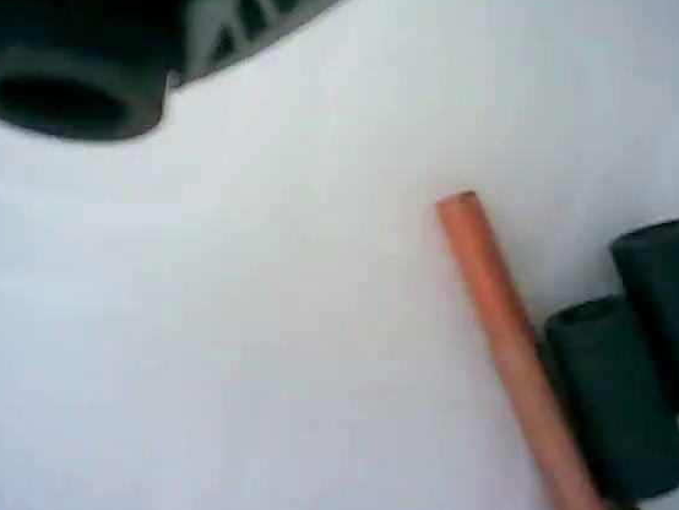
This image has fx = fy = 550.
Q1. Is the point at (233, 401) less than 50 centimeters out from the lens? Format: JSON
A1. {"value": true}

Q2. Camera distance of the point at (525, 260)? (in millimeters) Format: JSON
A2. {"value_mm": 235}

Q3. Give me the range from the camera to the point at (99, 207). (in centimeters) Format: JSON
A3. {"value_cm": 23.2}

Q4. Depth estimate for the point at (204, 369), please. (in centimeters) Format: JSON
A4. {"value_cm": 22.7}

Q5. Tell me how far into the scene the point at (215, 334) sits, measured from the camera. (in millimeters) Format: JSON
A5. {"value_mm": 229}

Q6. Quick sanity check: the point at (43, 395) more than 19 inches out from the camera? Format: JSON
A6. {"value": false}

